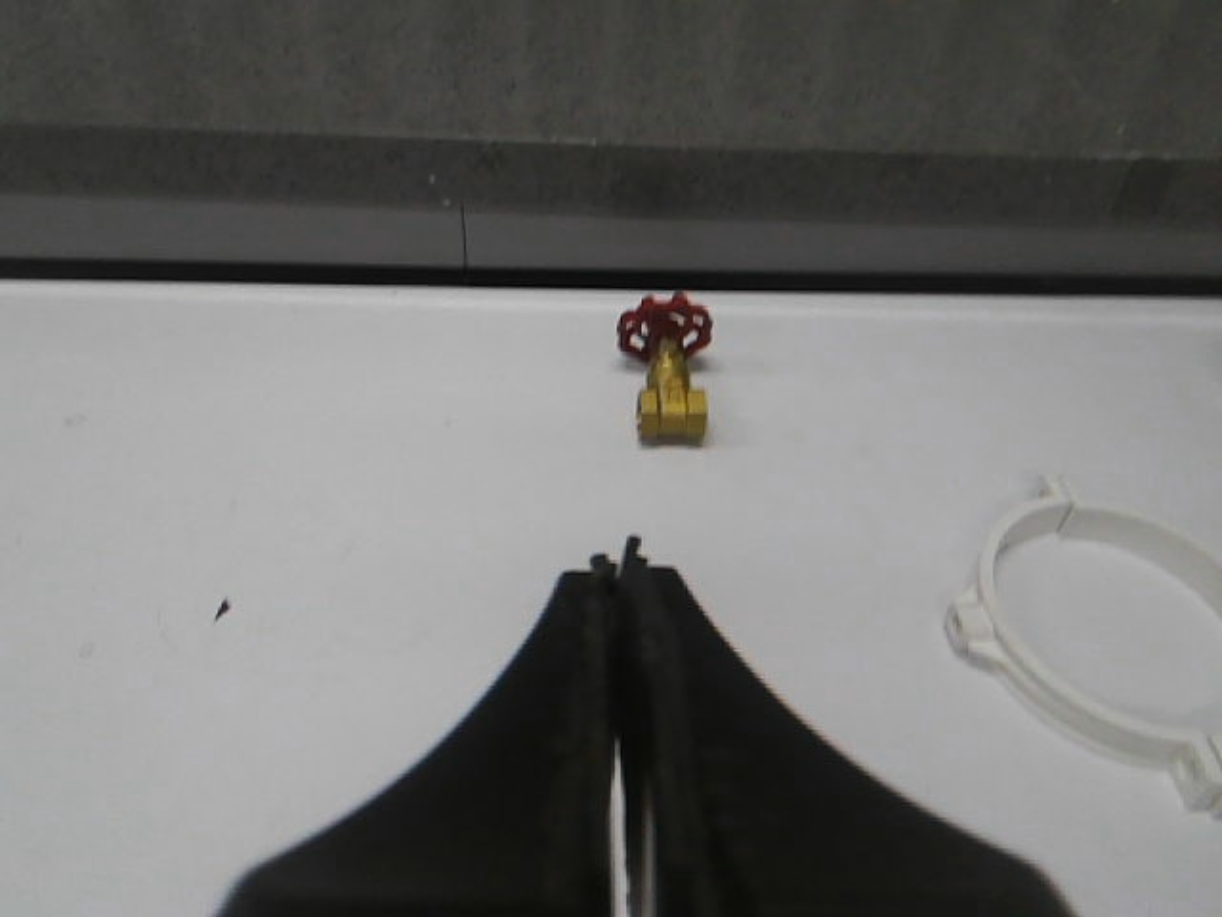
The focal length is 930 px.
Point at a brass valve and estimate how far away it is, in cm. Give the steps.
Position in the image: (663, 333)
Endpoints: (660, 442), (666, 301)
Span in the image = √((666 − 660)² + (442 − 301)²) = 141 px
Physical span ≈ 7.6 cm
Depth = focal length × physical span / span in the image = 930 × 7.6 / 141 = 50.1 cm
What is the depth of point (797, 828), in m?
0.065
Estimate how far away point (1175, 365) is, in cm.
54.3
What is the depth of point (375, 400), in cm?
49.4
